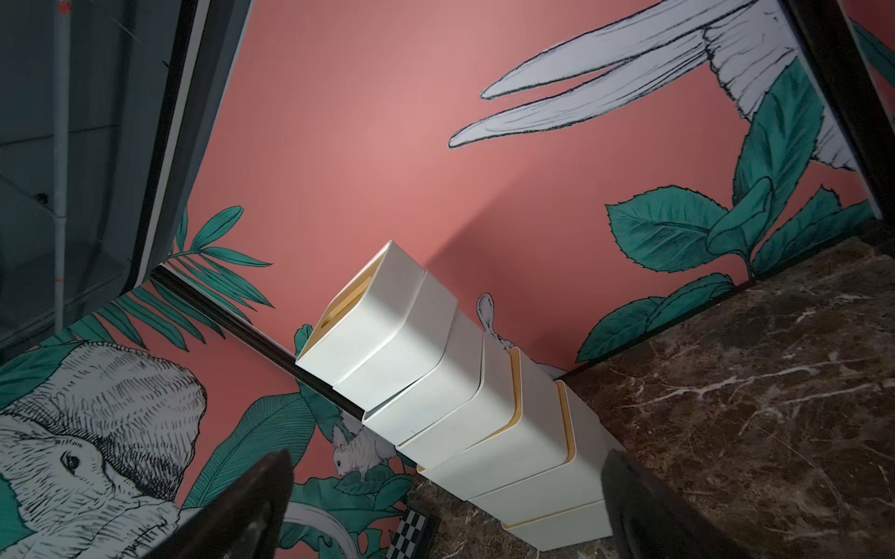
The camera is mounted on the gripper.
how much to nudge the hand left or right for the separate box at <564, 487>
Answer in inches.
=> 6.4 inches right.
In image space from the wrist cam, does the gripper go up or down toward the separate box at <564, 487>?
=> Down.
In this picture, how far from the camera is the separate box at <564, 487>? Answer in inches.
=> Roughly 16.7 inches.
